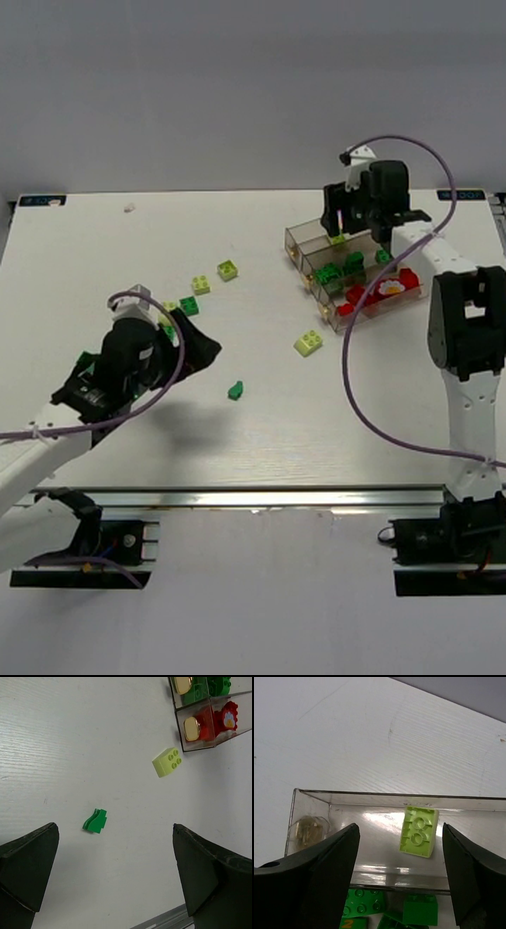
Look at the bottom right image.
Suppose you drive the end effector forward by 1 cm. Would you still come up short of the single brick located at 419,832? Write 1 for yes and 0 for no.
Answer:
1
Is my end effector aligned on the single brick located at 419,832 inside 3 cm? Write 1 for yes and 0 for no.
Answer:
0
